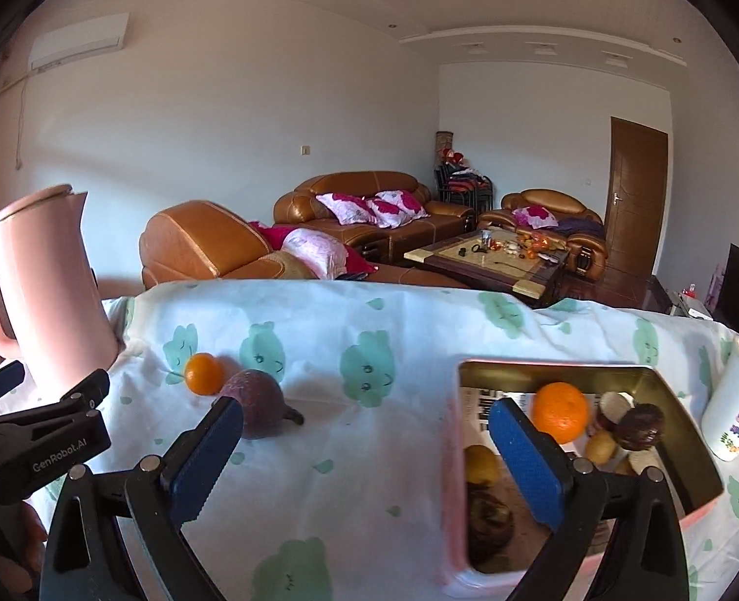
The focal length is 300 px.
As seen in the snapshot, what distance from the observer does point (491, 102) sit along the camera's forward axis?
338.7 cm

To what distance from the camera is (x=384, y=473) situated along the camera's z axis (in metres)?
0.164

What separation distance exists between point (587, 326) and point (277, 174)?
8.713 feet

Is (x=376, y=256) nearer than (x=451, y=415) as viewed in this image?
No

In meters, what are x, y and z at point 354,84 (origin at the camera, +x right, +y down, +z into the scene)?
(-0.150, -2.374, 2.669)

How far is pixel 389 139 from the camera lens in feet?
10.901

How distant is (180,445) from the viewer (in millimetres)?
67

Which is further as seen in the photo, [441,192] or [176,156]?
[441,192]

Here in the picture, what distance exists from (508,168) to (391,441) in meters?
4.419

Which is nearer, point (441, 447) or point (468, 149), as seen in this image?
point (441, 447)

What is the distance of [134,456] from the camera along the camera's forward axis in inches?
5.85

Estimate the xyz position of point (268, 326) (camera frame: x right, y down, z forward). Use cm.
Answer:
(-8.5, 2.1, 24.2)

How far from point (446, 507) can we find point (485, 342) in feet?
0.429

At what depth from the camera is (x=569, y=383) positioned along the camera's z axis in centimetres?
19.8

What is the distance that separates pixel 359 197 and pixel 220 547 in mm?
2862

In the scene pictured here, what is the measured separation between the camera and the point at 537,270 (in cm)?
148.7

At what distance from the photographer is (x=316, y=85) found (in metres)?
2.349
